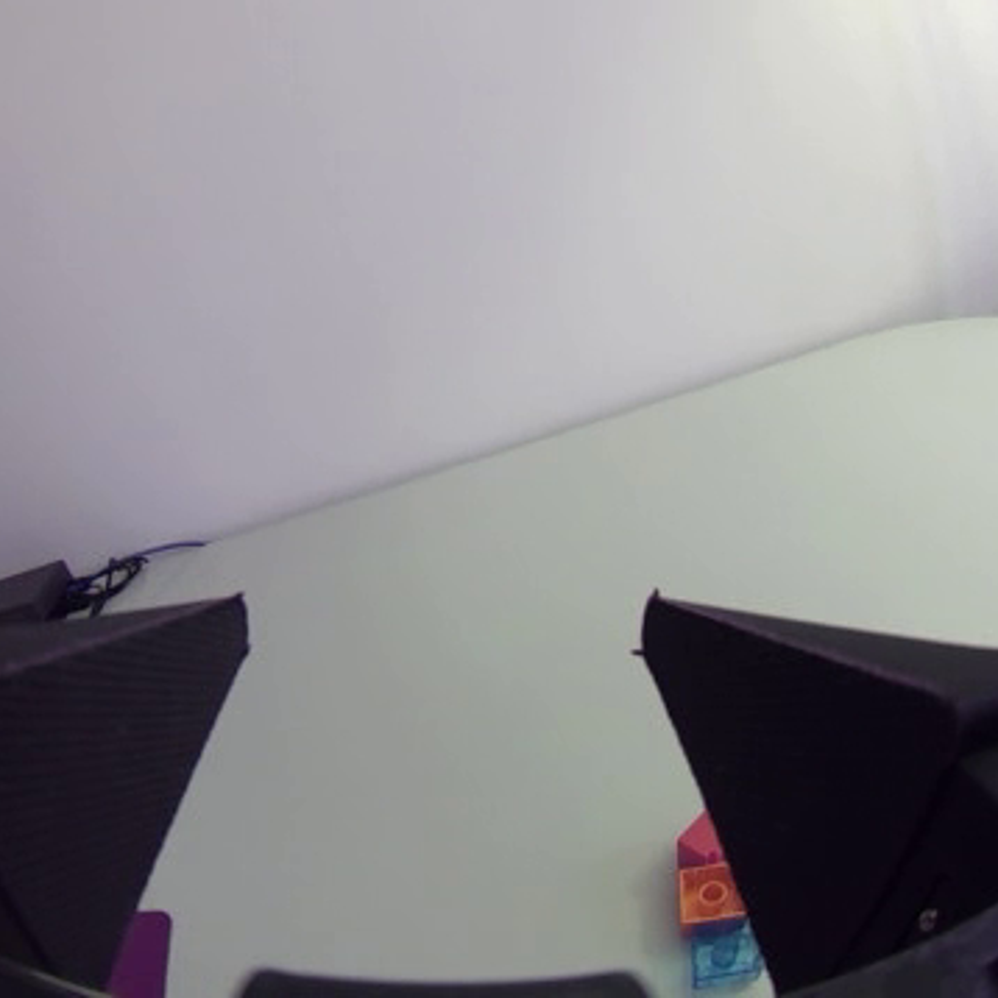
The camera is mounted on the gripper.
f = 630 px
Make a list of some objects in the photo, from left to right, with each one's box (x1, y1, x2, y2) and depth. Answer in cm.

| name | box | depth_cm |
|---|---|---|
| red toy block | [677, 811, 725, 870] | 23.9 |
| red toy block | [677, 864, 747, 934] | 22.0 |

